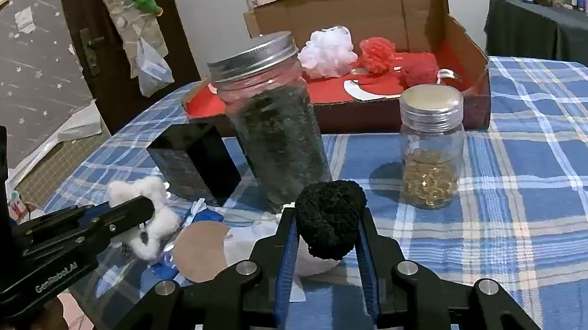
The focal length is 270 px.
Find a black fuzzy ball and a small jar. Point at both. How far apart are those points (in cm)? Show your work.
Black fuzzy ball: pixel (327, 208), depth ≈ 10.5 cm
Small jar: pixel (432, 134), depth ≈ 14.8 cm
Offset across the image ≈ 6.9 cm
Depth offset = 14.8 - 10.5 = 4.3 cm
Distance = √(offset across the image² + depth offset²) = √(6.9² + 4.3²) = 8.1 cm
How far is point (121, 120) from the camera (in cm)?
111.8
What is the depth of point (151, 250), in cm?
15.8
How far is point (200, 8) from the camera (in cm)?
142.0
